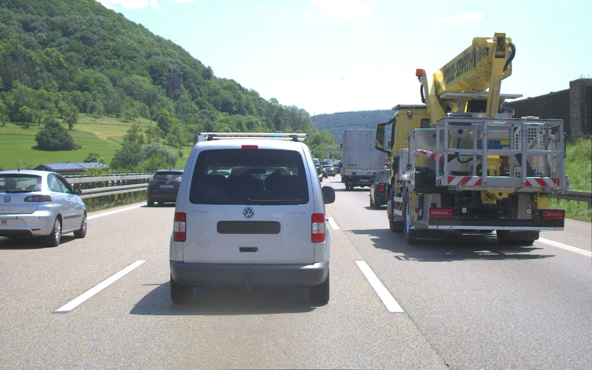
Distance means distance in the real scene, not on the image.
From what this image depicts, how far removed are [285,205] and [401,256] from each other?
7.51 meters

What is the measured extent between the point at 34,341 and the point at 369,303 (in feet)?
13.3

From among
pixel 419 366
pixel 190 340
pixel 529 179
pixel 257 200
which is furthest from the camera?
pixel 529 179

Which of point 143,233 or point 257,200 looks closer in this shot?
point 257,200

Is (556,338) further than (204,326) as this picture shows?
No

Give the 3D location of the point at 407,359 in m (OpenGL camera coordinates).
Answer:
(0.90, -1.40, -8.35)

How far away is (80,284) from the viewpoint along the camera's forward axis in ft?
44.1

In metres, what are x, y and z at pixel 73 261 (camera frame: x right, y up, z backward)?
(-3.50, -1.26, -16.72)

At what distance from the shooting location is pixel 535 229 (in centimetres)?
1764

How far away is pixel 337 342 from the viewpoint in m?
9.12

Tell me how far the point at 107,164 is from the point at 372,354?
3663 cm

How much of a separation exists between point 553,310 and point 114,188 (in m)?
30.2

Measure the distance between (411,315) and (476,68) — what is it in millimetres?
9114

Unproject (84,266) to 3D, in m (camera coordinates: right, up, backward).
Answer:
(-3.14, -1.27, -15.85)

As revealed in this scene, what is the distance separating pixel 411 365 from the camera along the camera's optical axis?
8.16 m

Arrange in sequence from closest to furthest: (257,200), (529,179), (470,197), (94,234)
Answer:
1. (257,200)
2. (529,179)
3. (470,197)
4. (94,234)

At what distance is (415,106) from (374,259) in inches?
335

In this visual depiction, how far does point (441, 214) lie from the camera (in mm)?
19423

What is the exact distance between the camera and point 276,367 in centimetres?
792

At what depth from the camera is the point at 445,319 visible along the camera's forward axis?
1040 centimetres

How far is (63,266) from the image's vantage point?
15.9 meters

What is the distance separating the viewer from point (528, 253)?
59.6ft

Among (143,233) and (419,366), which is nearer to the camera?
(419,366)
